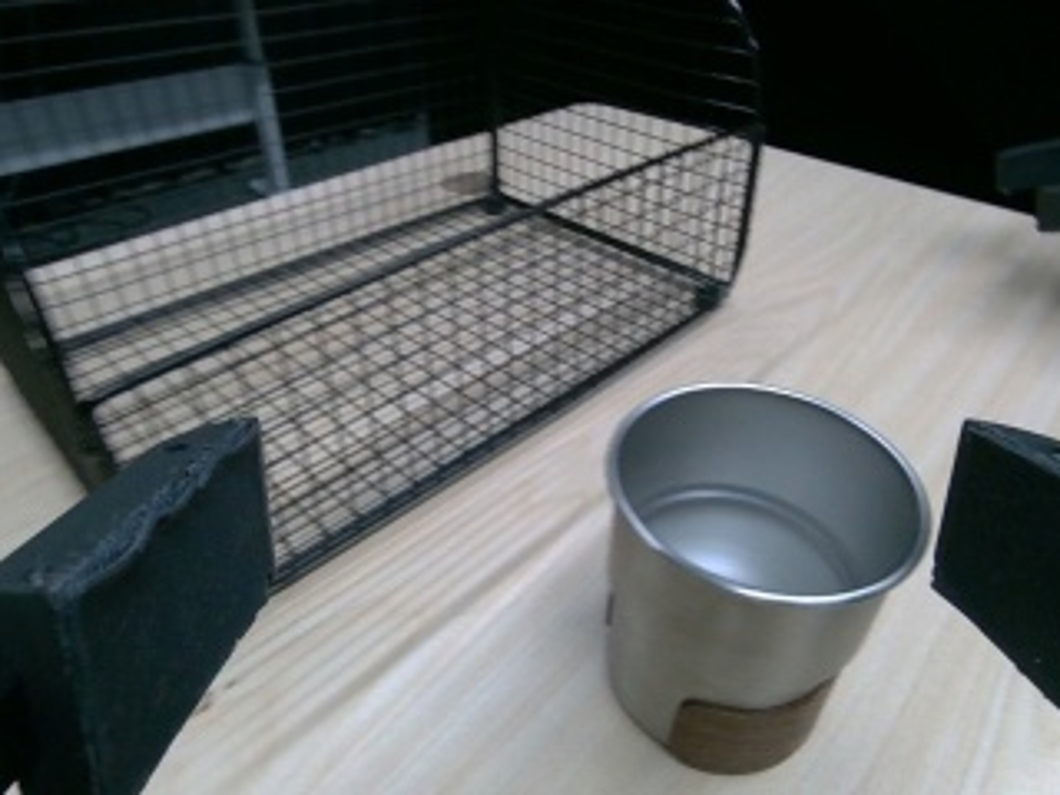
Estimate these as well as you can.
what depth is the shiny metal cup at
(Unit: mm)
229
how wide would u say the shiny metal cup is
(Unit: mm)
66
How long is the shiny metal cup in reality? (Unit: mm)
105
